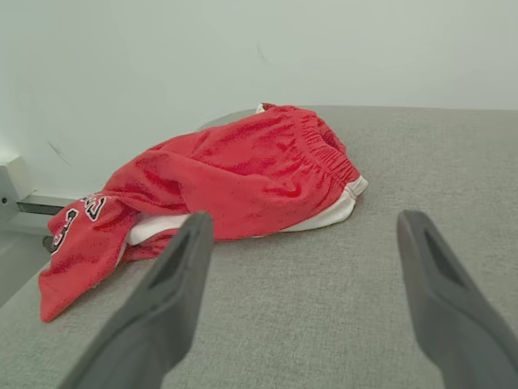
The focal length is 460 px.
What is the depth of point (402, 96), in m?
0.684
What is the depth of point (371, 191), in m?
0.355
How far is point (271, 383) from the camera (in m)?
0.236
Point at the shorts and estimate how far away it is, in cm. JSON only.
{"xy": [223, 178], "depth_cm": 29.9}
